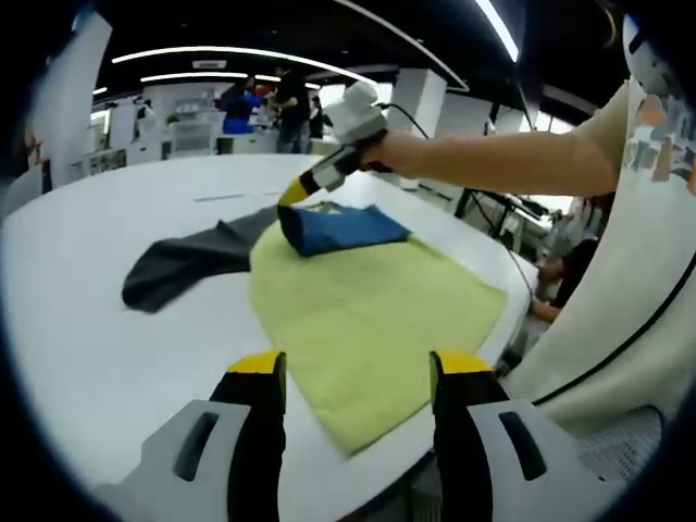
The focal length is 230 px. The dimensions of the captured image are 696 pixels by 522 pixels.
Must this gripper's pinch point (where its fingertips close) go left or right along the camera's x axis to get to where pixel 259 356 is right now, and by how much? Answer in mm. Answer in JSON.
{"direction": "left", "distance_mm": 46}

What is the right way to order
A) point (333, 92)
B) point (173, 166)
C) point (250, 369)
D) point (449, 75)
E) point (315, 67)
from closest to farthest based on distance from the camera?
point (250, 369) → point (173, 166) → point (449, 75) → point (315, 67) → point (333, 92)

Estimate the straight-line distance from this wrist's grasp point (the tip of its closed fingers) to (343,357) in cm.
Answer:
9.2

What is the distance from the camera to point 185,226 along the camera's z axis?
1.055ft

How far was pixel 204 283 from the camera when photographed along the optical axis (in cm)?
23.4

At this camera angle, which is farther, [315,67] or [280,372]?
[315,67]

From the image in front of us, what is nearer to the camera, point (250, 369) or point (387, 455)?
point (250, 369)

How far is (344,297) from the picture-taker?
10.97 inches

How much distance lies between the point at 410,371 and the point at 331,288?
5.47 inches

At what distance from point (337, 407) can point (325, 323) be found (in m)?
0.09

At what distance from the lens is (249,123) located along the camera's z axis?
199.0 cm

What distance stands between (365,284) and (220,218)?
0.972ft

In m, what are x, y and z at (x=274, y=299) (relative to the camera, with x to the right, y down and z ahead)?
(-0.092, 0.047, 0.245)

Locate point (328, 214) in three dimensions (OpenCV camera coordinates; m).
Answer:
(-0.058, -0.088, 0.468)

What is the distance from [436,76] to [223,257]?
194.62 inches

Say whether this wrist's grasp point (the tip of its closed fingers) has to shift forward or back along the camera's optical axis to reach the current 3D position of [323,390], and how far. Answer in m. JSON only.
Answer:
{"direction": "forward", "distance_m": 0.046}

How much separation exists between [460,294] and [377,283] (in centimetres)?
13.9

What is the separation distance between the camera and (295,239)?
0.33 m

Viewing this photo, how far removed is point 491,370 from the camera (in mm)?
80

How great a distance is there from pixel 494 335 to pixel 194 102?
7255 millimetres

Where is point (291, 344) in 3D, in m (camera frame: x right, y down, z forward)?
(-0.062, 0.082, 0.203)

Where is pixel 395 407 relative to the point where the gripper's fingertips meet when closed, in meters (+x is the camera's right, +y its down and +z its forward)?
(0.036, 0.080, 0.045)

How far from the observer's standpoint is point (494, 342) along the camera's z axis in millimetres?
261

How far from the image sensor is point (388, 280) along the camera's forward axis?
0.33 metres

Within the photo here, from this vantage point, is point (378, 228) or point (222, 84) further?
point (222, 84)

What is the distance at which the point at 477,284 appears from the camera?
0.38 m

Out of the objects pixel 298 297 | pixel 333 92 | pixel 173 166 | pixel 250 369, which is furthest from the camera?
pixel 333 92
